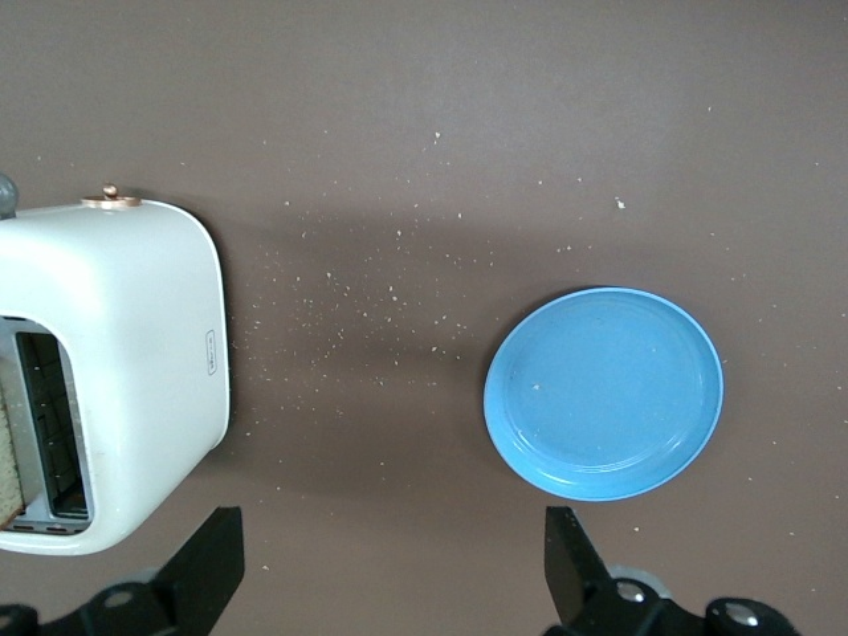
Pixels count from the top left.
The arm's lateral step to align the jaws with the round blue plate at column 604, row 384 is 0.163 meters right.
To center on the white rounded toaster at column 115, row 378, the arm must translate left.
The white rounded toaster at column 115, row 378 is at a depth of 0.305 meters.
